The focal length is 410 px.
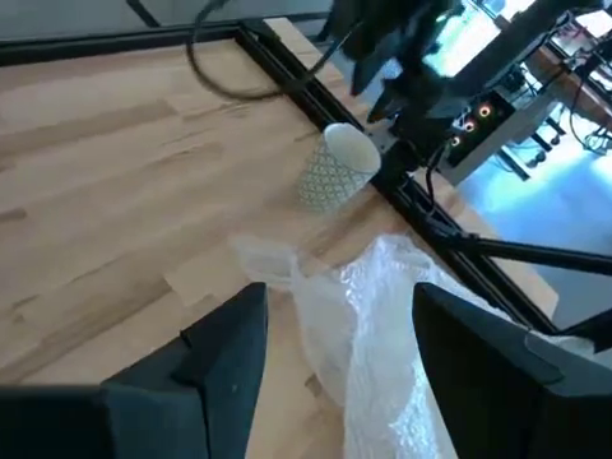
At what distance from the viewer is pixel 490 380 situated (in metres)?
0.070

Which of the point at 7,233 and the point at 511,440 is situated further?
the point at 7,233

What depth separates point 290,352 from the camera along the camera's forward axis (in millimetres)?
439

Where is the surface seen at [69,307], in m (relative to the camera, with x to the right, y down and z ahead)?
(-0.211, 0.070, 0.365)

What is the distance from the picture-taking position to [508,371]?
0.065 meters

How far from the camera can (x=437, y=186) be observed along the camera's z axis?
75.0 cm

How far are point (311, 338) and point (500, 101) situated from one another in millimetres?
2056

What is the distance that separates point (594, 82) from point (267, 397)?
1927mm

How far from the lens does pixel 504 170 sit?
2.691m

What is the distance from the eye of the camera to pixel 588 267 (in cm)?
51.5

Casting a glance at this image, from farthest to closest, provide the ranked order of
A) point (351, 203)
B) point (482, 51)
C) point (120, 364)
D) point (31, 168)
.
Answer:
point (351, 203)
point (482, 51)
point (31, 168)
point (120, 364)

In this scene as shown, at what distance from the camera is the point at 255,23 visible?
2.468 feet

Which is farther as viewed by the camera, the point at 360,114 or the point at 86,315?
the point at 360,114

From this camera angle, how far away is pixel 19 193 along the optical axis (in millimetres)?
402

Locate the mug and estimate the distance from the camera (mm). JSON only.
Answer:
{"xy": [334, 166], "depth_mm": 515}

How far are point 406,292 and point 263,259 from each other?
0.555 feet

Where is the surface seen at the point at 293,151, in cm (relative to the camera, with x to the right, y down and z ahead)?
(-1.8, -11.9, 62.7)

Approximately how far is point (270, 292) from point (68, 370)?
0.209 meters

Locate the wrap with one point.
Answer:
(367,318)
